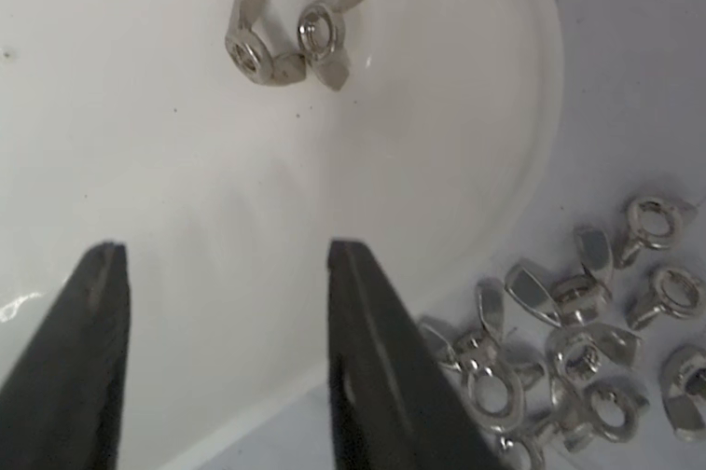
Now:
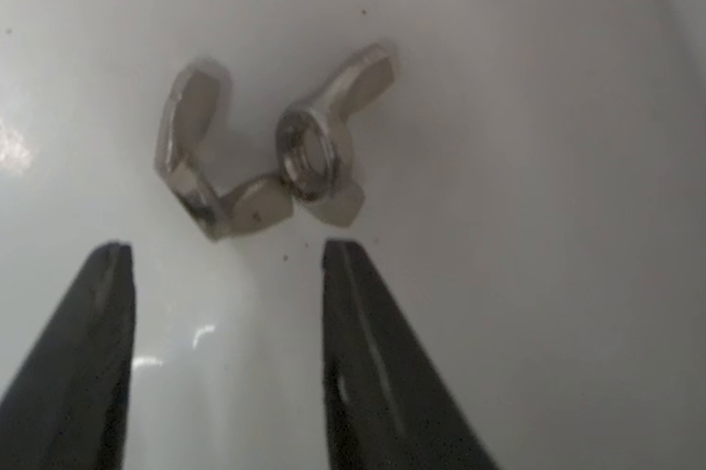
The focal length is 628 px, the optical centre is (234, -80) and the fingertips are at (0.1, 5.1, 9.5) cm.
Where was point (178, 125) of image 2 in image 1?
[241, 12]
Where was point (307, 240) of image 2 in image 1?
[312, 103]
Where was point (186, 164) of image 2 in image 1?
[245, 31]
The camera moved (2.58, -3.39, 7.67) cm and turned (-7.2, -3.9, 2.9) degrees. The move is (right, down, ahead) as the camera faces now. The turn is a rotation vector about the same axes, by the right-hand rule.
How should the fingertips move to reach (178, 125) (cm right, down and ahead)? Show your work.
In image 1: (241, 12)
Lens distortion: small
Without the rotation = (241, 12) rotated by (7.2, 3.9, -2.9) degrees = (286, -69)
Shift in y = -69 - 125 = -194 px
Pixels from centre = -69 - (-80) = 11 px
Depth = (focal length * move down - pixels from centre * move ahead) / shift = (628 * (-3.39) - 11 * 7.67) / (-194) = (-2128.92 - 84.37) / (-194) = -2213.29 / (-194) = 11.4 cm
Right of the camera ≈ -1.0 cm
Down from the camera ≈ 3.5 cm
From the fingertips = (right, down, depth) - fingertips = (-1.0, 3.5, 11.4) - (0.1, 5.1, 9.5) = (-1.1, -1.6, 1.9) cm
Between the fingers? no
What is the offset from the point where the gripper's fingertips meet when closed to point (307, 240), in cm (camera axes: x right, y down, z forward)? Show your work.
In image 1: (312, 103)
Lens distortion: small
Without the rotation = (312, 103) rotated by (7.2, 3.9, -2.9) degrees = (360, 16)
Shift in y = 16 - 240 = -224 px
Pixels from centre = 16 - (-80) = 96 px
Depth = (focal length * move down - pixels from centre * move ahead) / shift = (628 * (-3.39) - 96 * 7.67) / (-224) = (-2128.92 - 736.32) / (-224) = -2865.24 / (-224) = 12.8 cm
Right of the camera ≈ 1.5 cm
Down from the camera ≈ 6.1 cm
From the fingertips = (right, down, depth) - fingertips = (1.5, 6.1, 12.8) - (0.1, 5.1, 9.5) = (1.4, 1.0, 3.3) cm
Between the fingers? no
